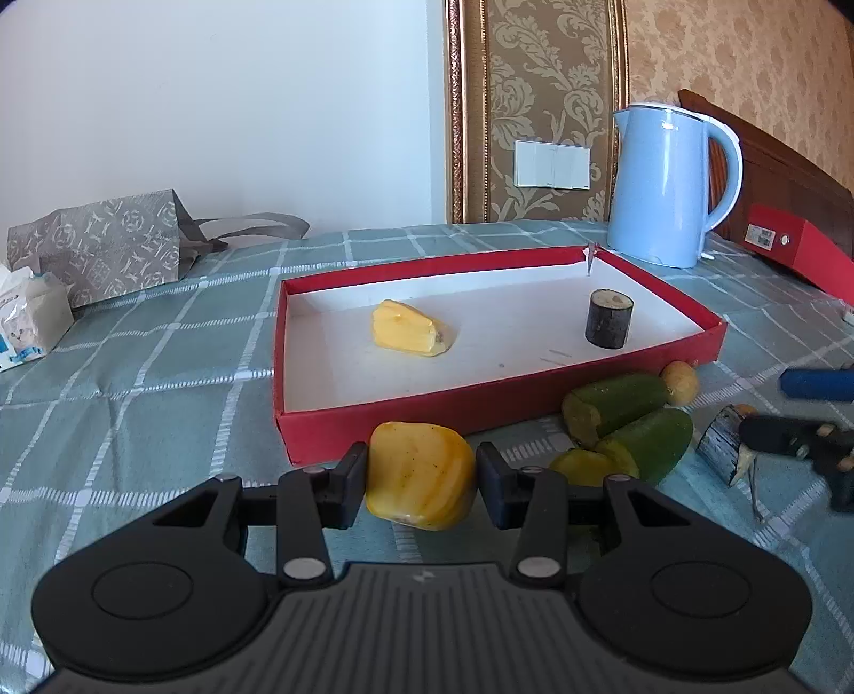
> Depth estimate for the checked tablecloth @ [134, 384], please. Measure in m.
Roughly 0.245m.
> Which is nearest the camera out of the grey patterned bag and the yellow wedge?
It's the yellow wedge.
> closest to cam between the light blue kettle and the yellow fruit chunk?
Looks like the yellow fruit chunk.
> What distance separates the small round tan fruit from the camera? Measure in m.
I'd estimate 0.208m.
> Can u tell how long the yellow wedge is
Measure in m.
I'd put the yellow wedge at 0.052m.
